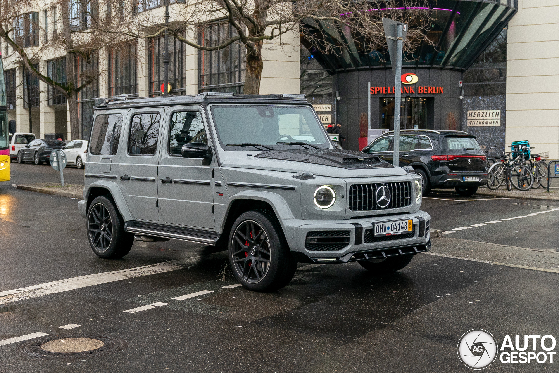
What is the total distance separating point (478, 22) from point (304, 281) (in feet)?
81.8

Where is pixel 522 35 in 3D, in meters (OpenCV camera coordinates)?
(11.99, -7.44, 30.89)

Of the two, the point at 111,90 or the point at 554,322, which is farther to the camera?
the point at 111,90

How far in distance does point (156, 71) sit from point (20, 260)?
103ft

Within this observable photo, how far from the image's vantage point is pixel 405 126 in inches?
1224

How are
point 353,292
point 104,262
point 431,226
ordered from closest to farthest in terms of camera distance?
1. point 353,292
2. point 104,262
3. point 431,226

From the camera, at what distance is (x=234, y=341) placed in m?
4.78

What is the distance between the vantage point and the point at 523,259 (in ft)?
26.4

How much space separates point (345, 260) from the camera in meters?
5.82

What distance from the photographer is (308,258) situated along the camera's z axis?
5.83 metres

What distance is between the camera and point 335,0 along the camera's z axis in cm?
1733

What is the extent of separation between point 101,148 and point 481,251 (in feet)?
17.6

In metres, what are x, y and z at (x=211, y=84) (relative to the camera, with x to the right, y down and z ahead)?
(-3.70, -5.50, 33.88)

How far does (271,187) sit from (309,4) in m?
12.2

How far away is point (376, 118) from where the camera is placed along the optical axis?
31.5 m

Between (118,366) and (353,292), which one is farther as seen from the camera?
(353,292)

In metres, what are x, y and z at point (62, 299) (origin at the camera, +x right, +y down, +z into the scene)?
(-2.10, 1.10, 6.08)

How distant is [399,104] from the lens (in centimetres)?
1015

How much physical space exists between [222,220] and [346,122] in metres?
26.4

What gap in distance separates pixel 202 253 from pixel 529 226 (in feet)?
20.4

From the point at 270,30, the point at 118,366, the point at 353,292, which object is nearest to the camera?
the point at 118,366

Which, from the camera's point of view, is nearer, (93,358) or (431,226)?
(93,358)

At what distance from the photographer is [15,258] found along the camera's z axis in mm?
8172
